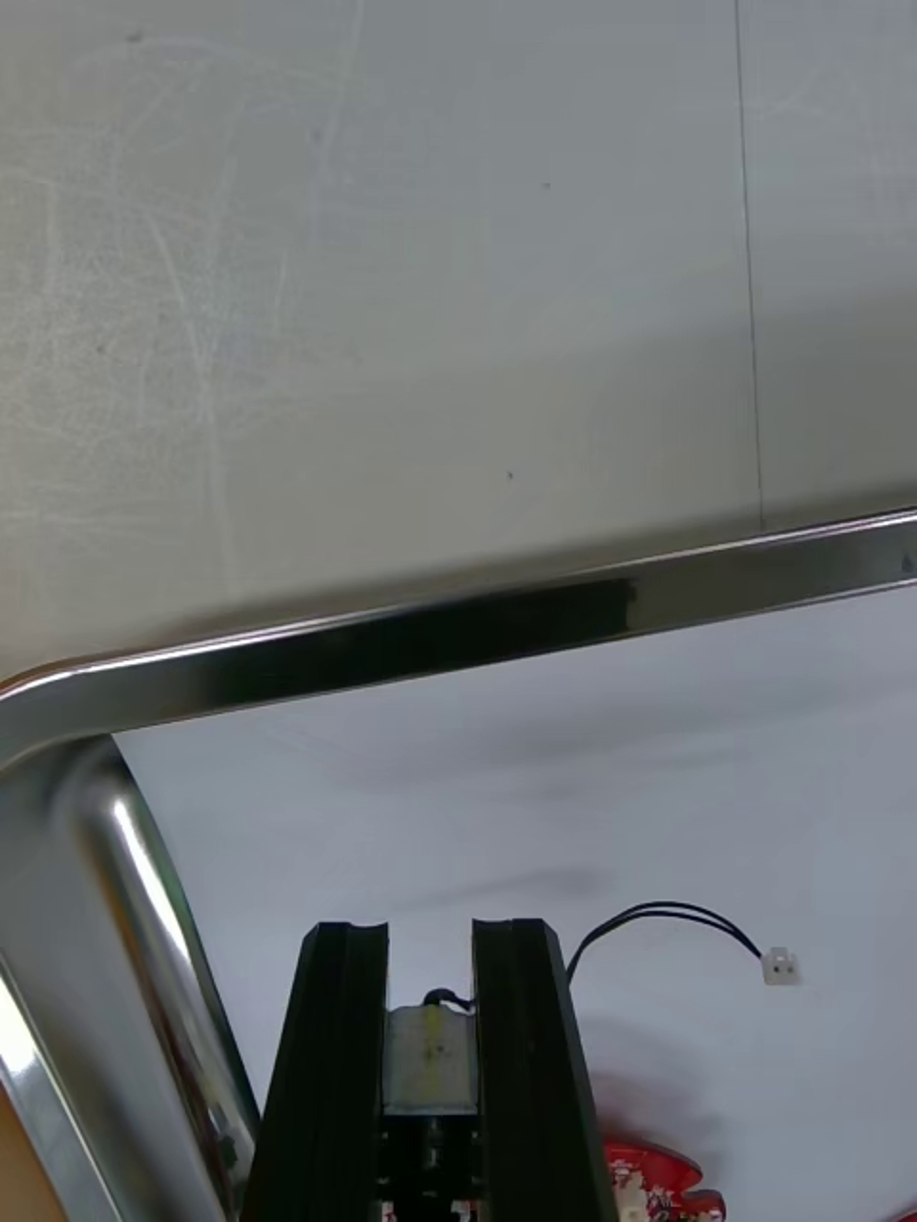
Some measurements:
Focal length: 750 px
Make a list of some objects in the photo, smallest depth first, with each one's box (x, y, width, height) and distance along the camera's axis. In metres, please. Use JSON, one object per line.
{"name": "metal tray", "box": [0, 512, 917, 710], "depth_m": 0.146}
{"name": "red object", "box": [604, 1138, 122, 84], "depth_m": 0.169}

